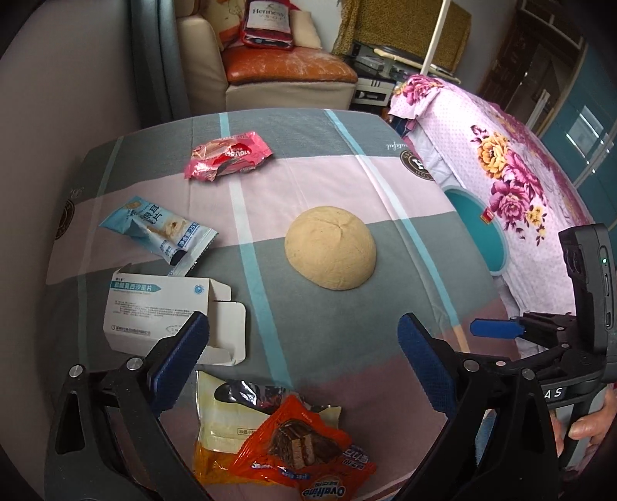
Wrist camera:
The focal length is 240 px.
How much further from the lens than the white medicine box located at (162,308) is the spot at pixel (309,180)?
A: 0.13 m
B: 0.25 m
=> A
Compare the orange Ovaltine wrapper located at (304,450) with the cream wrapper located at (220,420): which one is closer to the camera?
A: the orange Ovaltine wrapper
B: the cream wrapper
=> A
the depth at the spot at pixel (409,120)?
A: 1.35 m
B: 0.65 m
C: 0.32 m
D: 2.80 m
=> B
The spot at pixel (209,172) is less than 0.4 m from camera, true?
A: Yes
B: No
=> A
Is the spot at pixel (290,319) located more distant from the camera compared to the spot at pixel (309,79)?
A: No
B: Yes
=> A
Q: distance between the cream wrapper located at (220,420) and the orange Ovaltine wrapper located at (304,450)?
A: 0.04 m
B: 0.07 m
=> B
